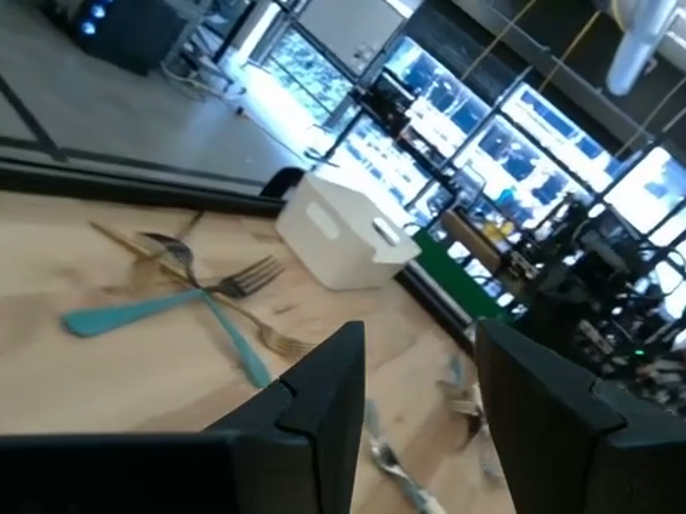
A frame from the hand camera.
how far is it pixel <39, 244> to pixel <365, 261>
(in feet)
1.1 ft
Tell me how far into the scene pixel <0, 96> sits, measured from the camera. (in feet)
I'd say 6.7 ft.
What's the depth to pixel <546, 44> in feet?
Pixel <546, 44> sits about 12.5 ft away.
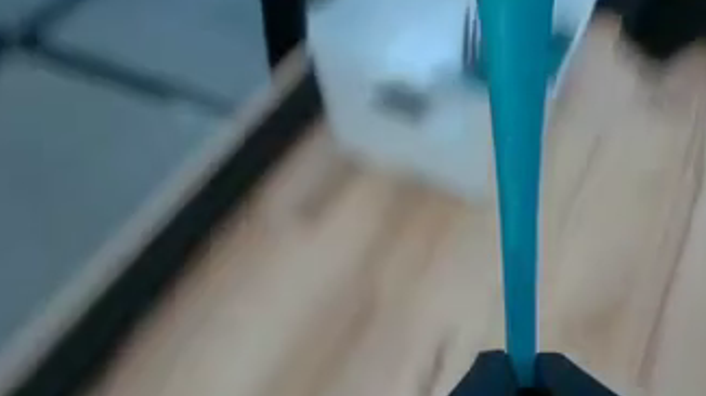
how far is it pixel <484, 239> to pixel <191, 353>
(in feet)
0.6 ft
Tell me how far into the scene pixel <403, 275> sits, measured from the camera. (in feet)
I'd say 1.3 ft.
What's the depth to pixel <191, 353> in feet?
Pixel <191, 353> sits about 1.2 ft away.
